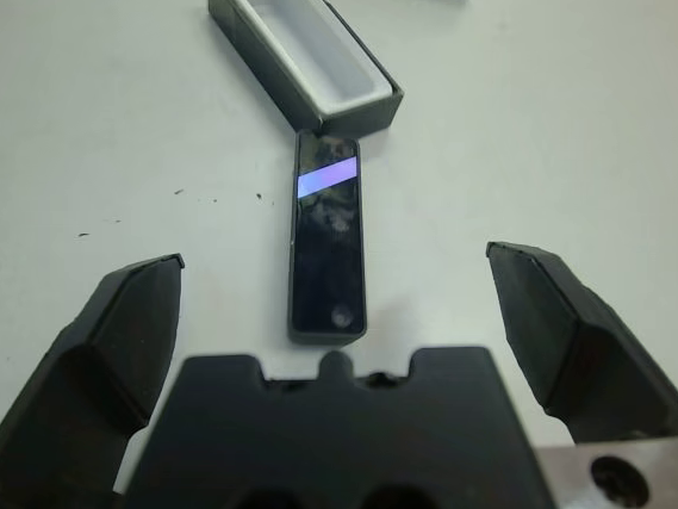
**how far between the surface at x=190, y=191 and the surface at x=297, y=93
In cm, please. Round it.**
6

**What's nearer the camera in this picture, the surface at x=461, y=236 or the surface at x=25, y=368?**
surface at x=25, y=368

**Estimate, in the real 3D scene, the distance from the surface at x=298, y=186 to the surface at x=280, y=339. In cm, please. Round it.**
6

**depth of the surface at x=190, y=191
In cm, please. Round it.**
14

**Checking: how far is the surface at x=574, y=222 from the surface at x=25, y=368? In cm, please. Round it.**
24

